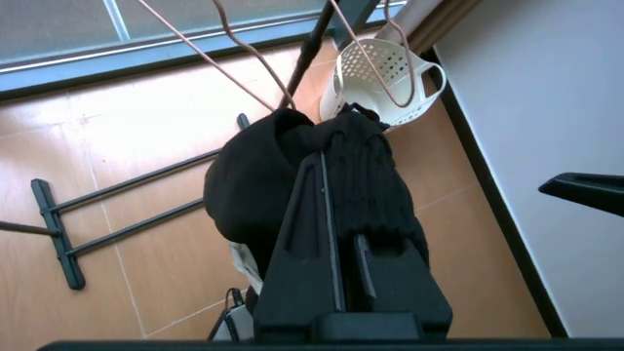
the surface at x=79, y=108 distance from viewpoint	1.15 m.
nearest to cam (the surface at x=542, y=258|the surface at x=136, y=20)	The surface at x=136, y=20.
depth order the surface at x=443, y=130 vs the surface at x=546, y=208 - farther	The surface at x=443, y=130.
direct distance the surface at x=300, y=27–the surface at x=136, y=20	0.69 m.
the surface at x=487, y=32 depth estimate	1.36 m.
